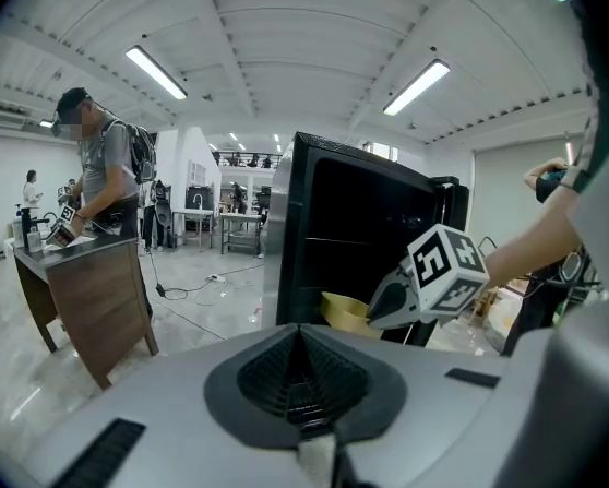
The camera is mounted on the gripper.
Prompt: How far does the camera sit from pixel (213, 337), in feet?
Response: Around 3.2 feet.

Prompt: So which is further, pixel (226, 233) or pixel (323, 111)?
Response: It's pixel (226, 233).

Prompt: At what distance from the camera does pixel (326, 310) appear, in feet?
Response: The camera is 1.2 feet from pixel (326, 310).

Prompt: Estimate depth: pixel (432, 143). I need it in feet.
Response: It's roughly 8.8 feet from the lens.

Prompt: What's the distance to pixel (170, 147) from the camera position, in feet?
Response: Maybe 8.8 feet.

